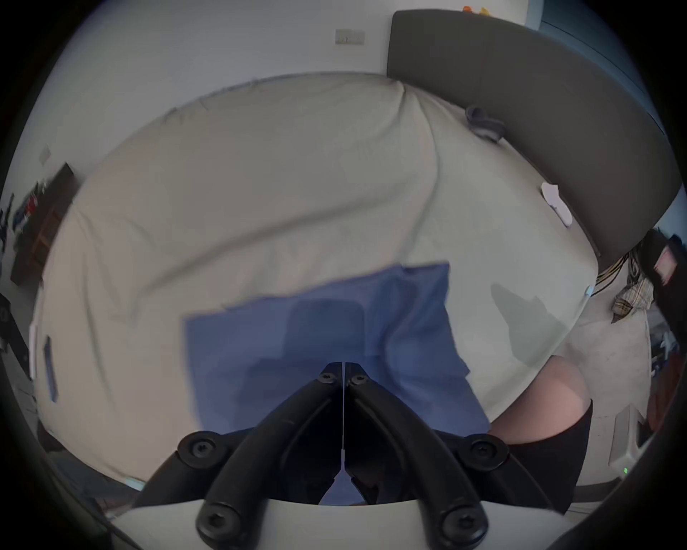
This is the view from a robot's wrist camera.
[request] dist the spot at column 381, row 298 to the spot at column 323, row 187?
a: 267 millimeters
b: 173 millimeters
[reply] b
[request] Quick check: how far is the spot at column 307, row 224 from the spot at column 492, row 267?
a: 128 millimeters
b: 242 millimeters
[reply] b
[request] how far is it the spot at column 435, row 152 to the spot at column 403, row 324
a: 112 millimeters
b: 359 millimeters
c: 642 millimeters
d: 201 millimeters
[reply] b
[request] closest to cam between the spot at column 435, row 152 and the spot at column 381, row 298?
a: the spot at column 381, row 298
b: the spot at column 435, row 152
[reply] a
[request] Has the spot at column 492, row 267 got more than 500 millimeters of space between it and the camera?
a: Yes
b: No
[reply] b
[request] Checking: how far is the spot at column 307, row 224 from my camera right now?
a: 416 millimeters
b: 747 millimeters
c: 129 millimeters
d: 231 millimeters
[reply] d
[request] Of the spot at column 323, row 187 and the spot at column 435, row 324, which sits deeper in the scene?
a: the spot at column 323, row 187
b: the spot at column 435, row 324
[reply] a
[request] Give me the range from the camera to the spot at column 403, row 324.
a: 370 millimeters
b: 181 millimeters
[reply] b
